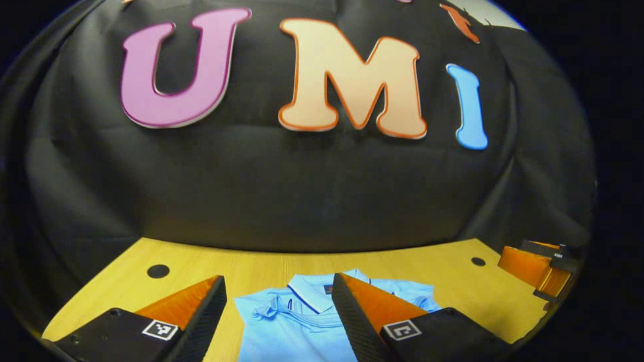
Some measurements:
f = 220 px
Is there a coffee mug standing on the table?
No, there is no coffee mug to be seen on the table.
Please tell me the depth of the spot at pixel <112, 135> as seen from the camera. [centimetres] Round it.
about 27 cm
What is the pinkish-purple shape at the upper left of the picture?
A letter U
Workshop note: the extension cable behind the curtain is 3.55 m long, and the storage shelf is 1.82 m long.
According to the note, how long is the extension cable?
The note says the extension cable is 3.55 m long.
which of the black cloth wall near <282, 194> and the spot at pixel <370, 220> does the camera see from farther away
the spot at pixel <370, 220>
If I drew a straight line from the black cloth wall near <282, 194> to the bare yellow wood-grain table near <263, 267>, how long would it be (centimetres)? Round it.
about 18 cm
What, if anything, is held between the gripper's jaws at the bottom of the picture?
The jaws don't appear to be gripping anything, though a piece of clothing lies just beyond and between them.
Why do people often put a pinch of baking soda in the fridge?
Baking soda helps absorb unpleasant smells inside the fridge.
